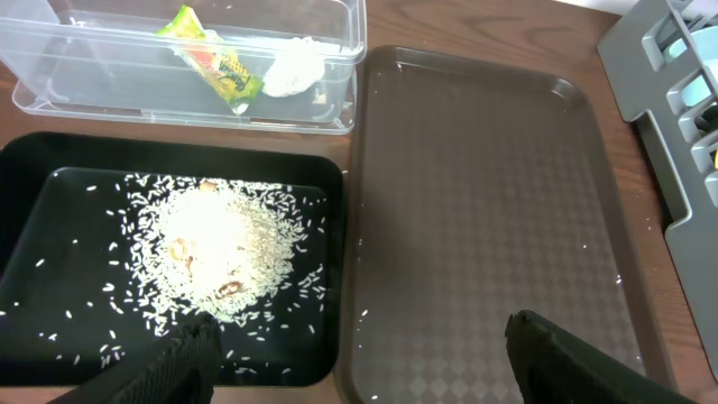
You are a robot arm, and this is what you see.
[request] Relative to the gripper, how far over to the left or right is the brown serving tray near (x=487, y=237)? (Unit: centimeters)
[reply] 12.6 centimeters right.
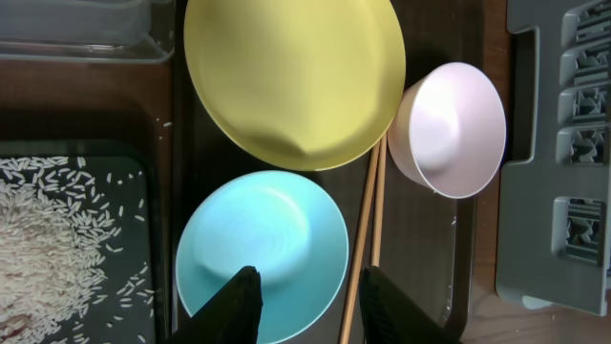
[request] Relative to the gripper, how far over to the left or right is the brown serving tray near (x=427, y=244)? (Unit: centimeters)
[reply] 12.6 centimeters right.
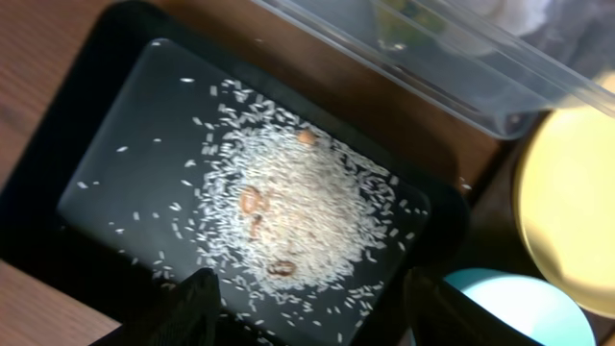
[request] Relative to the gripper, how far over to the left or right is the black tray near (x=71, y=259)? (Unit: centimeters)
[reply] 17.1 centimeters left.
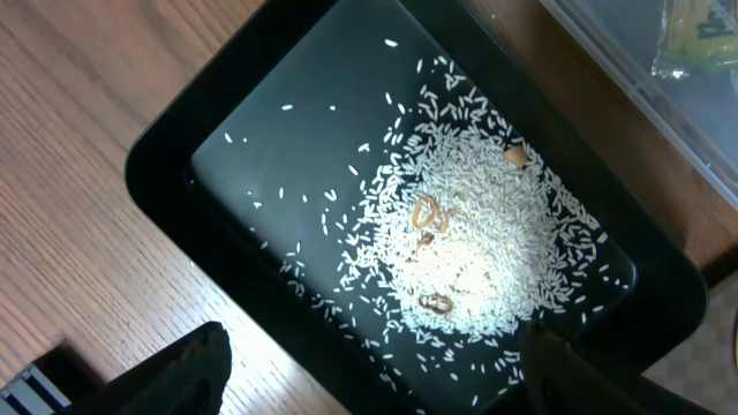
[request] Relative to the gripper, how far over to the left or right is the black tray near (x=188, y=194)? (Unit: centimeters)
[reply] 11.2 centimeters left.
